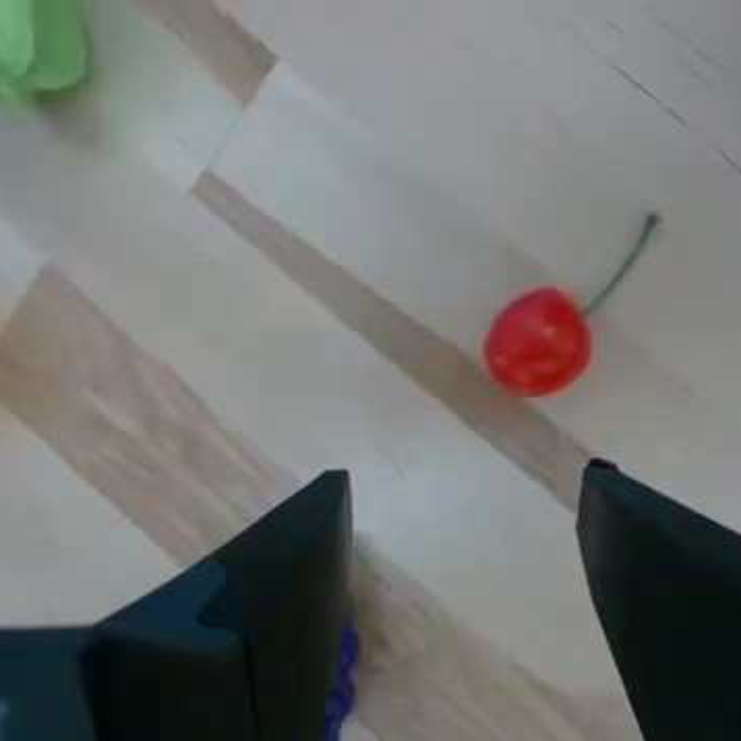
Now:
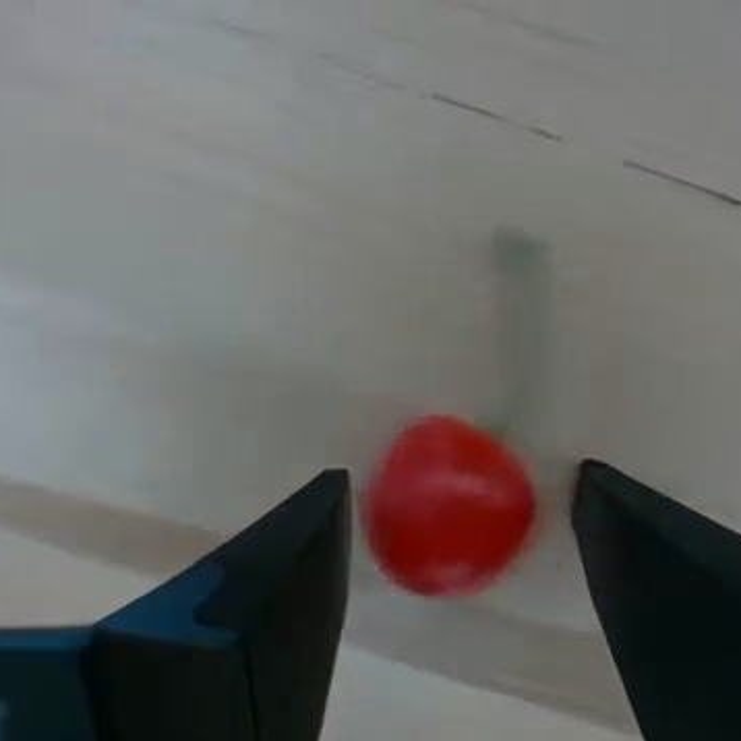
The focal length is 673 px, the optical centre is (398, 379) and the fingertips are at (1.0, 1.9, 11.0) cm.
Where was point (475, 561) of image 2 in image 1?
[539, 379]
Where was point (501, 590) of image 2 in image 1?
[548, 399]
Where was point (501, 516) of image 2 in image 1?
[566, 357]
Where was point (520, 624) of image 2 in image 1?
[553, 428]
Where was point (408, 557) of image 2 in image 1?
[504, 365]
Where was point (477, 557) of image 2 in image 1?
[541, 377]
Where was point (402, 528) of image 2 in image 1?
[506, 347]
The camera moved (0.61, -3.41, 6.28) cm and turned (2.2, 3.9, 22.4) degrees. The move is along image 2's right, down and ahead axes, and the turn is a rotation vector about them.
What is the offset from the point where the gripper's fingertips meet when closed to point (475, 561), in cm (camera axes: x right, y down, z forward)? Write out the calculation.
In image 1: (539, 379)
Lens distortion: small
With the camera's turn undone = (539, 379) rotated by (-2.2, -3.9, -22.4) degrees = (487, 360)
Shift in y = 360 - 561 = -201 px
Pixels from centre = 360 - 379 = -19 px
Depth = (focal length · move down - pixels from centre · move ahead) / shift = (673 · (-3.41) - (-19) · 6.28) / (-201) = (-2294.93 - (-119.32)) / (-201) = -2175.61 / (-201) = 10.8 cm
Right of the camera = (x - centre x) · depth / focal length = (475 - 398) · 10.8 / 673 = 1.2 cm
Down from the camera = (y - centre y) · depth / focal length = (561 - 379) · 10.8 / 673 = 2.9 cm
Offset = (right, down, depth) - fingertips = (1.2, 2.9, 10.8) - (1.0, 1.9, 11.0) = (0.2, 1.0, -0.2) cm
Between the fingers? yes
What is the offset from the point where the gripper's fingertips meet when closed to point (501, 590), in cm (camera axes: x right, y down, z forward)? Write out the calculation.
In image 1: (548, 399)
Lens distortion: small
With the camera's turn undone = (548, 399) rotated by (-2.2, -3.9, -22.4) degrees = (503, 375)
Shift in y = 375 - 590 = -215 px
Pixels from centre = 375 - 379 = -4 px
Depth = (focal length · move down - pixels from centre · move ahead) / shift = (673 · (-3.41) - (-4) · 6.28) / (-215) = (-2294.93 - (-25.12)) / (-215) = -2269.81 / (-215) = 10.6 cm
Right of the camera = (x - centre x) · depth / focal length = (501 - 398) · 10.6 / 673 = 1.6 cm
Down from the camera = (y - centre y) · depth / focal length = (590 - 379) · 10.6 / 673 = 3.3 cm
Offset = (right, down, depth) - fingertips = (1.6, 3.3, 10.6) - (1.0, 1.9, 11.0) = (0.6, 1.4, -0.4) cm
Between the fingers? maybe
